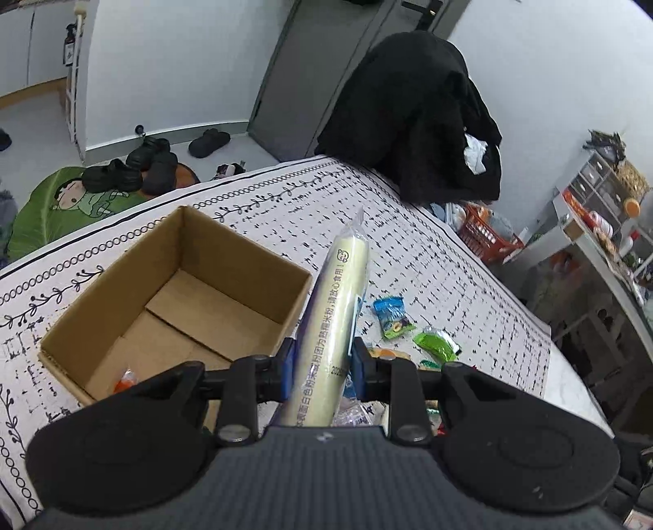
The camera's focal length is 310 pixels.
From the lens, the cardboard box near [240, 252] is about 11 inches away.
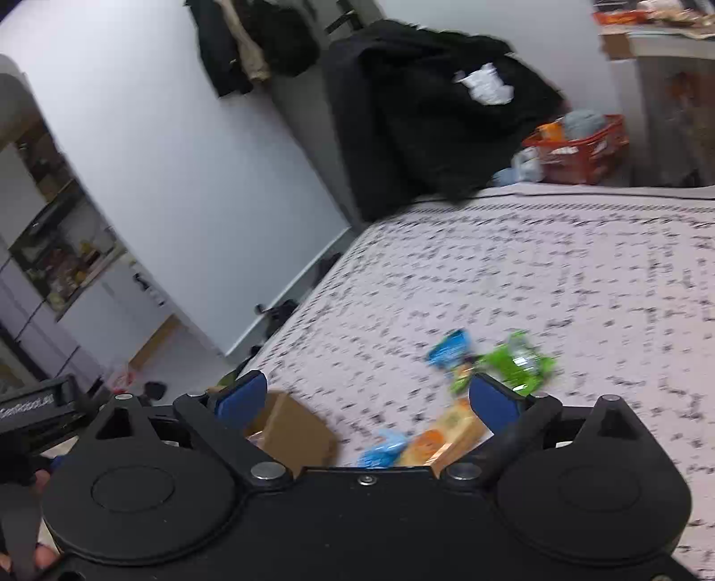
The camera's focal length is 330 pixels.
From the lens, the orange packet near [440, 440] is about 10 inches away.
